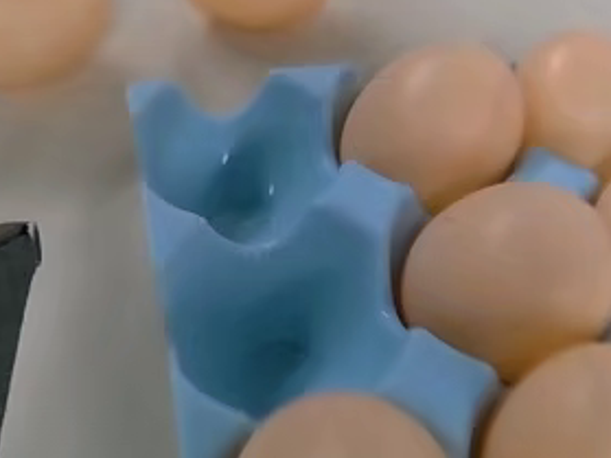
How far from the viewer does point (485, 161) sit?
0.655 feet

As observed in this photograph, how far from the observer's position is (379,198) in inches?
7.53

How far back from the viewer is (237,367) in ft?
0.617

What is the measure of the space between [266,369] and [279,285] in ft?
0.061

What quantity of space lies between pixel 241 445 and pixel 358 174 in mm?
71

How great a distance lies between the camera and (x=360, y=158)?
0.205 m

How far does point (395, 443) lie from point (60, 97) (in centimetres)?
15.5

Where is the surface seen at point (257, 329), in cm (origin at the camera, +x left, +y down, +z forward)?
(1.1, 2.2, 19.0)

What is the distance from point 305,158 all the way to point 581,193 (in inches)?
2.58

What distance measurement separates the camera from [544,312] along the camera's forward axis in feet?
0.539

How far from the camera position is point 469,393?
15.9cm

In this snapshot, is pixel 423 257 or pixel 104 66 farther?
pixel 104 66

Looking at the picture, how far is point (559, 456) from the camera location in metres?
0.146

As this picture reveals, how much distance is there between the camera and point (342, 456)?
0.137 metres

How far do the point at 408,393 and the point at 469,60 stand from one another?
0.288 feet

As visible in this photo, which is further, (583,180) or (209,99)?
(209,99)

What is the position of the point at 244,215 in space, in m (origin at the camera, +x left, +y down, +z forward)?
(0.016, -0.003, 0.216)

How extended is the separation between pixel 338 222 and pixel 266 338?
3.0 cm

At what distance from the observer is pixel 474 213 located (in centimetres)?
17.6

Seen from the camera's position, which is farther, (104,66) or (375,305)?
(104,66)

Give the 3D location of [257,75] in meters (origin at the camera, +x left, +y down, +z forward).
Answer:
(0.015, -0.047, 0.263)
